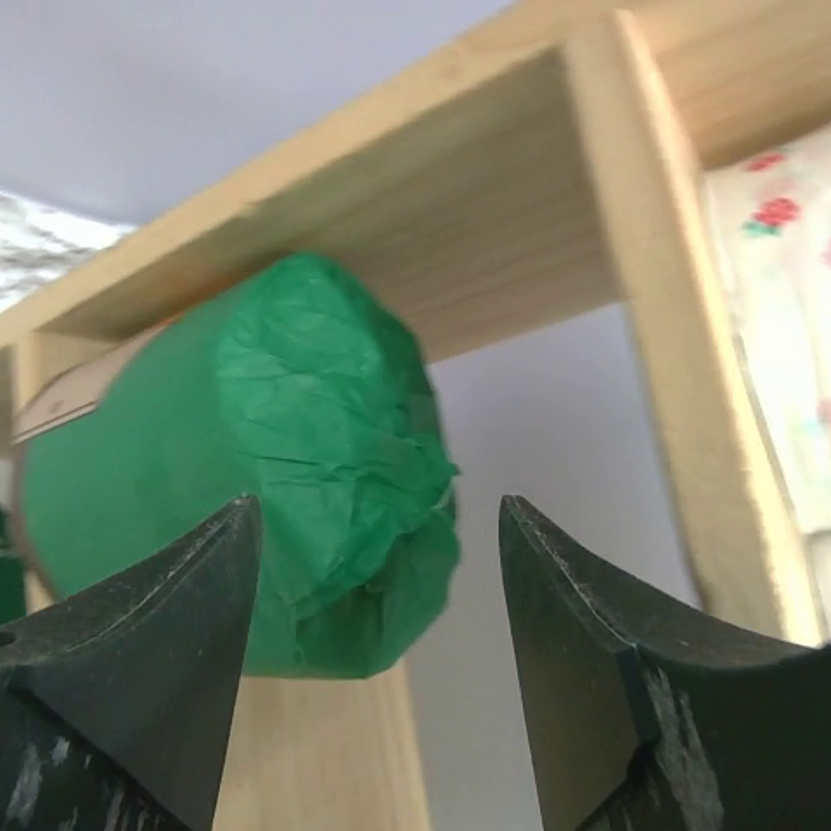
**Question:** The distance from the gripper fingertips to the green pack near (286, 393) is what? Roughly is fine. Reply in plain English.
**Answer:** 4 centimeters in a straight line.

